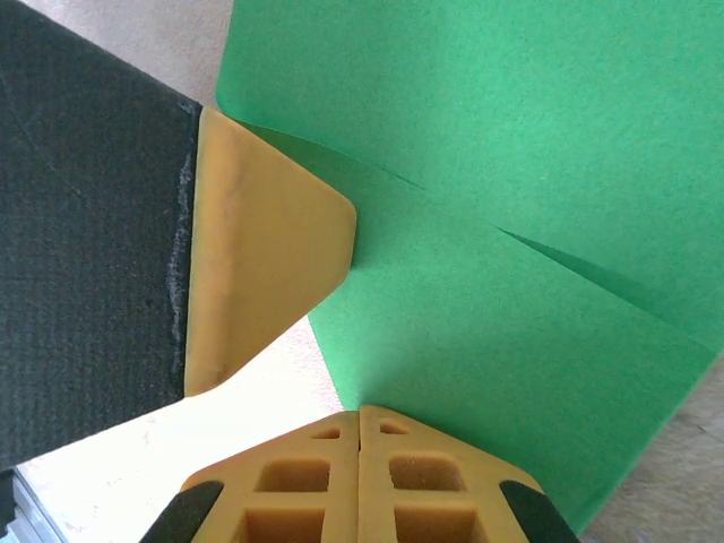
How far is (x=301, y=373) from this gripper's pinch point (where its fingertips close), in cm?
2.0

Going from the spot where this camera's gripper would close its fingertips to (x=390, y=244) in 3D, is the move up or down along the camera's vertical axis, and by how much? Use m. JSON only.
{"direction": "up", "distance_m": 0.038}

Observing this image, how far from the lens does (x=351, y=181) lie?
83 millimetres

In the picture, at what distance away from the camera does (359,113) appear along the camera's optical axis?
0.264 feet

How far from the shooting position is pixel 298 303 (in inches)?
2.70

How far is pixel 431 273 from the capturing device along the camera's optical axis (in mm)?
79

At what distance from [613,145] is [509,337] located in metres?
0.033

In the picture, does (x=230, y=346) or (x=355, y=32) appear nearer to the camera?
(x=230, y=346)

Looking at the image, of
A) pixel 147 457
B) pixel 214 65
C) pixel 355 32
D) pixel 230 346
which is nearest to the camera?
pixel 230 346

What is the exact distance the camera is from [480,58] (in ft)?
0.219

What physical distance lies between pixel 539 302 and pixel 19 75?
2.75 inches

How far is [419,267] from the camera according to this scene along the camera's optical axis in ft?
0.261

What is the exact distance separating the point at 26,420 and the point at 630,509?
8.4 centimetres

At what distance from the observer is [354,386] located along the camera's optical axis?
0.095 meters

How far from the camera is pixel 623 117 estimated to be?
5.8 centimetres

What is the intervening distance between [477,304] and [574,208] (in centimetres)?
2.2

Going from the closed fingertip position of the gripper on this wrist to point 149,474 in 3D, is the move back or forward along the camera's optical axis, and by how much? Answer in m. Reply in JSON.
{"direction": "forward", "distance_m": 0.070}

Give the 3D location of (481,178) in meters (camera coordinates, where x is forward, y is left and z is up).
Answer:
(0.070, -0.019, 0.014)

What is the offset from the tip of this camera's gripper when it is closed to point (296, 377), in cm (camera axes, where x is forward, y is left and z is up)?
(1.2, 1.6, 0.8)

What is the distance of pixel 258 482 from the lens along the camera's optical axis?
65 millimetres

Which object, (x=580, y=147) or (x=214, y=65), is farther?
(x=214, y=65)

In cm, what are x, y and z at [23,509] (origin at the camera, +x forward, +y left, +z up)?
(28.2, 21.4, -15.3)

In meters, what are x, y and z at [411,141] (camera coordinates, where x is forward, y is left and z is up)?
(0.076, -0.009, 0.022)

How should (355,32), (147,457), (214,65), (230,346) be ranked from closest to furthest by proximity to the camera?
(230,346) → (355,32) → (214,65) → (147,457)

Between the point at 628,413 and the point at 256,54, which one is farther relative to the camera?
the point at 256,54

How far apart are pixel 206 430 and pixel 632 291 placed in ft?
0.396

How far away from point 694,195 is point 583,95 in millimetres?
19
